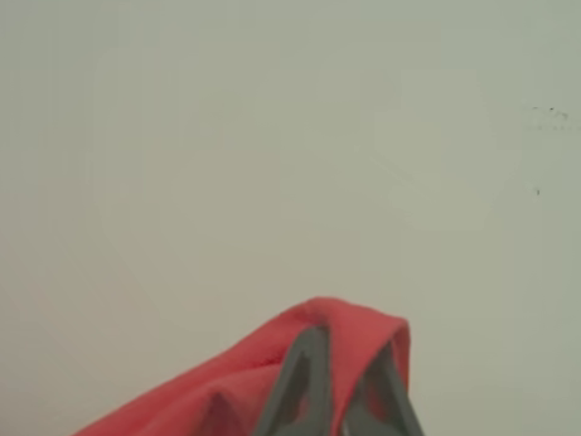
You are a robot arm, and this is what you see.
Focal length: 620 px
Query: If I'm looking through this camera, how far away is pixel (470, 299)? [metres]
Result: 0.275 m
Query: Range to pixel (396, 179)? [metres]
Result: 0.290 m
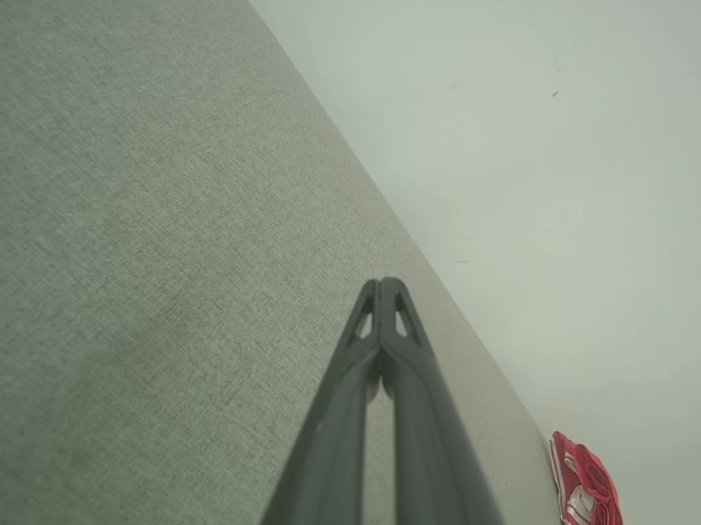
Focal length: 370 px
Query: If I'm looking through this camera, how far away is pixel (535, 150)? [metres]
Result: 0.558 m
Query: Range to the garment at (584, 487)? [metres]
Result: 0.500 m
